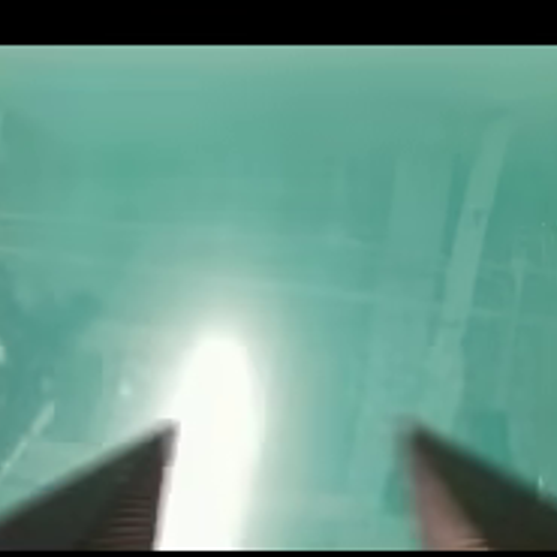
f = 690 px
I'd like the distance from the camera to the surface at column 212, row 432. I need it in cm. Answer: 39 cm.
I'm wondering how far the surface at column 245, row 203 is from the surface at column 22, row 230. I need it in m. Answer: 0.15 m.
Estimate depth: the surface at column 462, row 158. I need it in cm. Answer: 39 cm.
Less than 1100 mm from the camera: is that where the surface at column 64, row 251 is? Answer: Yep.
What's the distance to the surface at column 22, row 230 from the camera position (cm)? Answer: 45 cm.
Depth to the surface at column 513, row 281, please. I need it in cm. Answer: 37 cm.
